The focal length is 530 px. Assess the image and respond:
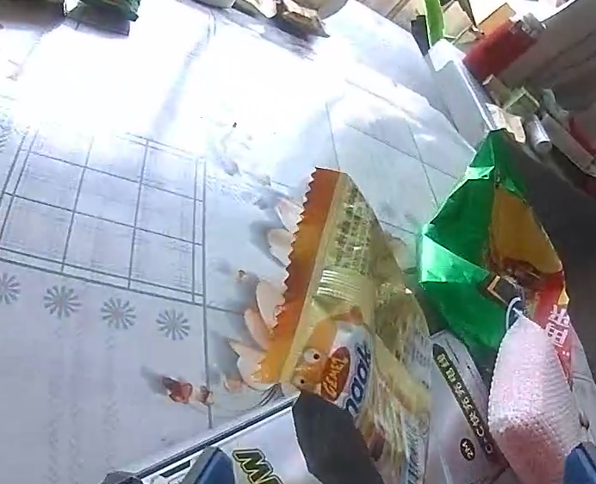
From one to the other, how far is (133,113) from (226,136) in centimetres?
6.0

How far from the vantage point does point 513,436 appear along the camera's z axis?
0.199m

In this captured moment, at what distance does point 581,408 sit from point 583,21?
1062 millimetres

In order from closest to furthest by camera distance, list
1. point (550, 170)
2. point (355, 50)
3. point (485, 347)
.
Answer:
point (485, 347) → point (355, 50) → point (550, 170)

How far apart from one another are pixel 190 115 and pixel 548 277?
30.3 centimetres

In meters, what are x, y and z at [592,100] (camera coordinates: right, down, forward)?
(0.722, -0.388, 1.165)

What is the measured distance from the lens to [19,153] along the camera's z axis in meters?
0.224

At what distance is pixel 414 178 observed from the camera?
0.422 metres

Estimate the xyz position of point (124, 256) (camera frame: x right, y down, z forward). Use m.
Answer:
(-0.076, 0.004, 0.224)

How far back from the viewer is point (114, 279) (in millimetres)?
214

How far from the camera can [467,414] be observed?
0.232 meters

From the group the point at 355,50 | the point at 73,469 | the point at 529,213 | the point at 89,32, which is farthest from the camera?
the point at 355,50

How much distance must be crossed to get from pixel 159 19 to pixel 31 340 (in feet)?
0.889

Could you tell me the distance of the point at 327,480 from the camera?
0.154 metres

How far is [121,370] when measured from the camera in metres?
0.190

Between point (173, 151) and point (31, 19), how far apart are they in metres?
0.140

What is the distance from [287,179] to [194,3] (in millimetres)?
221

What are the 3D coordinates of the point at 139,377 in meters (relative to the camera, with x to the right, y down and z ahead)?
(-0.062, 0.049, 0.192)

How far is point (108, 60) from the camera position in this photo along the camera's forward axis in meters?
0.301

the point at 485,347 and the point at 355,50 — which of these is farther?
the point at 355,50

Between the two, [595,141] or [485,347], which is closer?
[485,347]

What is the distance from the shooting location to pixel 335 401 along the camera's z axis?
12.7cm

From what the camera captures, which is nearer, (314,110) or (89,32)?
(89,32)
